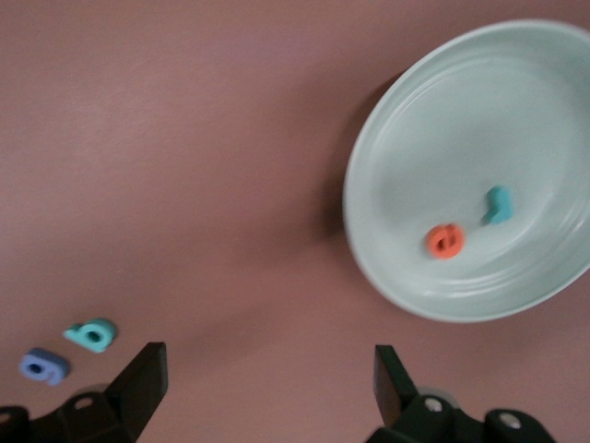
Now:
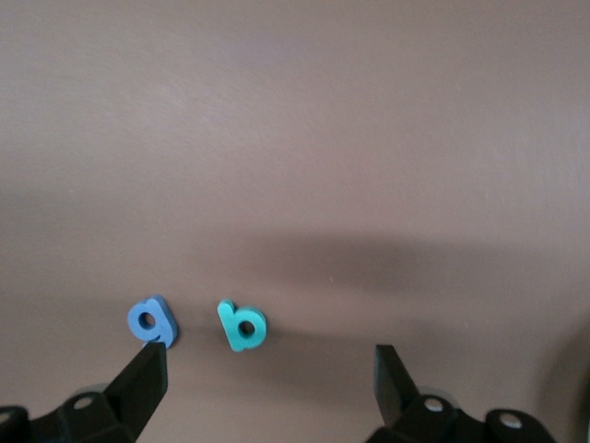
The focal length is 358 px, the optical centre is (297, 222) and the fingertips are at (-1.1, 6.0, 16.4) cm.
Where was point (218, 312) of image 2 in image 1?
[68, 337]
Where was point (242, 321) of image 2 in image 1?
[87, 333]
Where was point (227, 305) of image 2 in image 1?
[69, 330]
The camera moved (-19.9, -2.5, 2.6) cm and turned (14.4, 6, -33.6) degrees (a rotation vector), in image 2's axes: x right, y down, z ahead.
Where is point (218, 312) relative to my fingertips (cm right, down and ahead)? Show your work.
Same point in image 1: (68, 337)
Lens distortion: small
Without the rotation = (68, 337) rotated by (-14.4, -6, 33.6) degrees = (-64, 266)
Parallax in x = -64 - 218 = -282 px
Pixels from centre = -64 - 297 = -361 px
Depth = (focal length * move right - pixels from centre * move ahead) / parallax = (358 * (-19.9) - (-361) * 2.6) / (-282) = (-7124.2 - (-938.6)) / (-282) = -6185.6 / (-282) = 21.9 cm
Right of the camera = (x - centre x) * depth / focal length = (218 - 297) * 21.9 / 358 = -4.8 cm
Down from the camera = (y - centre y) * depth / focal length = (312 - 222) * 21.9 / 358 = 5.5 cm
From the fingertips = (right, down, depth) - fingertips = (-4.8, 5.5, 21.9) - (-1.1, 6.0, 16.4) = (-3.7, -0.5, 5.5) cm
Would the fingertips close on that exact spot? no
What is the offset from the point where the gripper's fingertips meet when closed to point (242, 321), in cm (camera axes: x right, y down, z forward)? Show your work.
Same point in image 1: (87, 333)
Lens distortion: small
Without the rotation = (87, 333) rotated by (-14.4, -6, 33.6) degrees = (-42, 274)
Parallax in x = -42 - 242 = -284 px
Pixels from centre = -42 - 297 = -339 px
Depth = (focal length * move right - pixels from centre * move ahead) / parallax = (358 * (-19.9) - (-339) * 2.6) / (-284) = (-7124.2 - (-881.4)) / (-284) = -6242.8 / (-284) = 22.0 cm
Right of the camera = (x - centre x) * depth / focal length = (242 - 297) * 22.0 / 358 = -3.4 cm
Down from the camera = (y - centre y) * depth / focal length = (321 - 222) * 22.0 / 358 = 6.1 cm
From the fingertips = (right, down, depth) - fingertips = (-3.4, 6.1, 22.0) - (-1.1, 6.0, 16.4) = (-2.3, 0.1, 5.6) cm
Would the fingertips close on that exact spot? no
